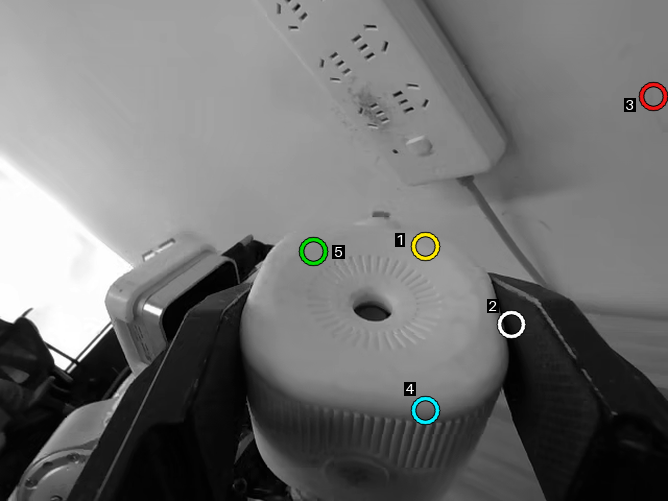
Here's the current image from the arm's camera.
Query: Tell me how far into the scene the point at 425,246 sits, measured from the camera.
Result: 0.102 m.
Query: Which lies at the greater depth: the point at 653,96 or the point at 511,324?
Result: The point at 653,96.
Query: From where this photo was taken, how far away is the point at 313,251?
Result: 0.101 m.
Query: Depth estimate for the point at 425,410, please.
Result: 0.069 m.
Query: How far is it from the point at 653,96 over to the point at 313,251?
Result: 0.239 m.
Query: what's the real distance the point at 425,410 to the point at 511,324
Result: 0.029 m.
